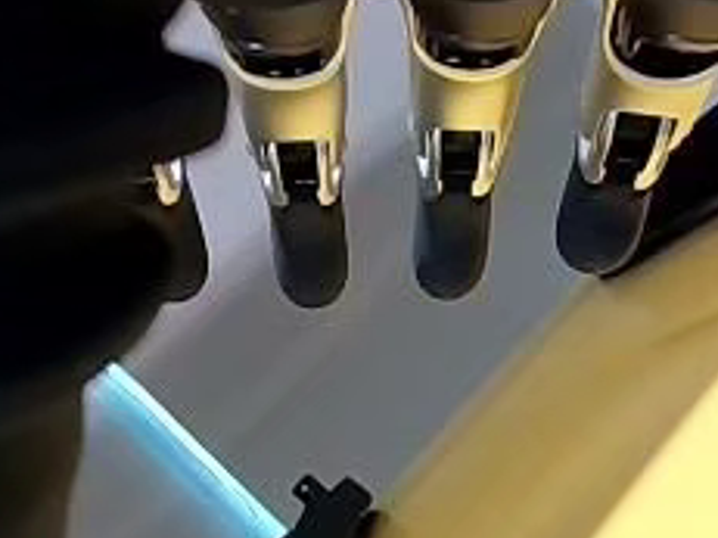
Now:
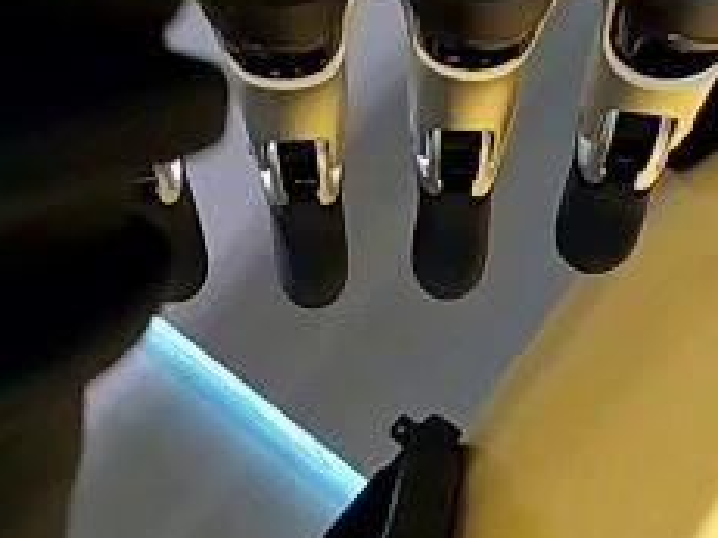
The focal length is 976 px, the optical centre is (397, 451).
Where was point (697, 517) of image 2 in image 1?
out of view
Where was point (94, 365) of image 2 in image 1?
on the gripper
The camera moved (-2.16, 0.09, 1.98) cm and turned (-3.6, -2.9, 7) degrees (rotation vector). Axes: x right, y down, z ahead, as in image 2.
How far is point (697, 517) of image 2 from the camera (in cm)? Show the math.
Same point in image 1: out of view, so can't triangulate
Depth ~ 27.4 cm
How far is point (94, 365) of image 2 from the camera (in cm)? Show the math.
Same point in image 1: it moves with the camera, so can't triangulate
Depth ~ 6.0 cm
